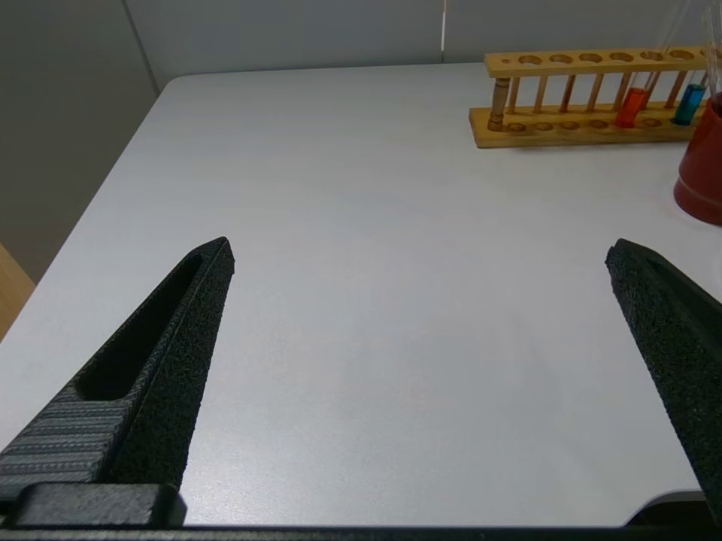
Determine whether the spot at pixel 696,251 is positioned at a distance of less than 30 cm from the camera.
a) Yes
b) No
b)
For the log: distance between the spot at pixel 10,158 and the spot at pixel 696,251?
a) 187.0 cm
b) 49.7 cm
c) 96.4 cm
c)
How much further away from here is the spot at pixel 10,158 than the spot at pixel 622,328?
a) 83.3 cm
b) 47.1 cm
b)
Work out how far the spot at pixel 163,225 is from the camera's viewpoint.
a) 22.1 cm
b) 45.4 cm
b)
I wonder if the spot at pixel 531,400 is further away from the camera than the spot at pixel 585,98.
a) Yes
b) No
b)
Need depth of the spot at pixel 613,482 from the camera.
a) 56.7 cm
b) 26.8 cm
b)
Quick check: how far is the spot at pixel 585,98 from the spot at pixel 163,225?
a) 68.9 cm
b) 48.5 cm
b)
